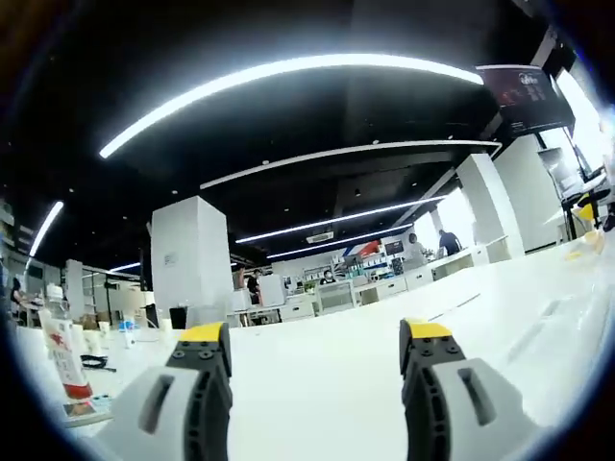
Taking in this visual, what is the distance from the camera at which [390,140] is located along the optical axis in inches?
119.65

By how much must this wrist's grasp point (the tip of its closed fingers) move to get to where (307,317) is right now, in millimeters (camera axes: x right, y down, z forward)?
(-61, 994, 2138)

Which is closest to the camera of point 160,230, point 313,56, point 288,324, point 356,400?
point 356,400

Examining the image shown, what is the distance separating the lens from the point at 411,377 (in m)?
0.06

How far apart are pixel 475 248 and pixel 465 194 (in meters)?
2.33

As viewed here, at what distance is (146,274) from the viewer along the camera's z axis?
2589mm

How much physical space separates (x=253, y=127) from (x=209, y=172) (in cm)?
105.9

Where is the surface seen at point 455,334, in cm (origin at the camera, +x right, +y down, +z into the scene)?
(27.8, 20.3, 27.9)

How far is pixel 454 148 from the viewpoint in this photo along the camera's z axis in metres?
3.19

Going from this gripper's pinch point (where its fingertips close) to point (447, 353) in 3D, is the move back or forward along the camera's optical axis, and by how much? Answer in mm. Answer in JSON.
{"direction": "back", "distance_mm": 67}

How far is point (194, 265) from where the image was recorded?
8.237ft

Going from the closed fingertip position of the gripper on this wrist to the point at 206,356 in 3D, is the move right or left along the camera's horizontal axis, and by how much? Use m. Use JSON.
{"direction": "left", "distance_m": 0.041}

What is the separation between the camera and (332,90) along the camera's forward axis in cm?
200.4

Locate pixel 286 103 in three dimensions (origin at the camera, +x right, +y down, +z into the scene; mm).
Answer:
(-304, -1511, 2068)

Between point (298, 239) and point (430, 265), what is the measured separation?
130.07 inches

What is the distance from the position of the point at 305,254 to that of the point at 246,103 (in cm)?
394.1

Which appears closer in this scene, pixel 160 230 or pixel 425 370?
pixel 425 370

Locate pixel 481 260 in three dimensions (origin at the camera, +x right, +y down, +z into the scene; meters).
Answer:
(2.582, 0.471, 2.252)

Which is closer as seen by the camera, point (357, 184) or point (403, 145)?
point (403, 145)

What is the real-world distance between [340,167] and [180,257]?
3.02 meters

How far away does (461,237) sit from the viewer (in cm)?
477.4

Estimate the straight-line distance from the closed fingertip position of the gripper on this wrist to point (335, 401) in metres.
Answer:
0.20

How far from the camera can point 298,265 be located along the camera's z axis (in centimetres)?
515.5

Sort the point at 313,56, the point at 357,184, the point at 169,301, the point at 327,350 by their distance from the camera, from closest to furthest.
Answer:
the point at 327,350 < the point at 313,56 < the point at 169,301 < the point at 357,184

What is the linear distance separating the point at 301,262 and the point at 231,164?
3.15 m

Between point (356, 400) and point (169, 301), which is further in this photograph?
point (169, 301)

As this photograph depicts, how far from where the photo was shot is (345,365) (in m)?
0.33
